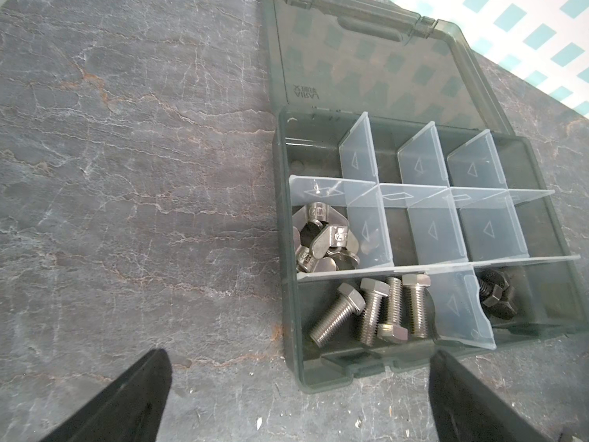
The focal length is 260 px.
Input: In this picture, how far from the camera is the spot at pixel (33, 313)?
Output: The spot at pixel (33, 313) appears at a camera distance of 17.3 cm.
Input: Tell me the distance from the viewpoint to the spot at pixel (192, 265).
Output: The z-distance from the camera to the spot at pixel (192, 265) is 20.8 cm.
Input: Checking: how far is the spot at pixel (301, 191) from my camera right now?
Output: From where the picture was taken, the spot at pixel (301, 191) is about 21.2 cm away.
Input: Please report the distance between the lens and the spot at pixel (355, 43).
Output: Along the camera's viewing axis, the spot at pixel (355, 43) is 32.8 cm out.
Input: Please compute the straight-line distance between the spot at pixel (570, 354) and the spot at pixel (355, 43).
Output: The 3D distance between the spot at pixel (570, 354) and the spot at pixel (355, 43) comes to 42.4 cm.
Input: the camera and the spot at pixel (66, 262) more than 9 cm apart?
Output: Yes.
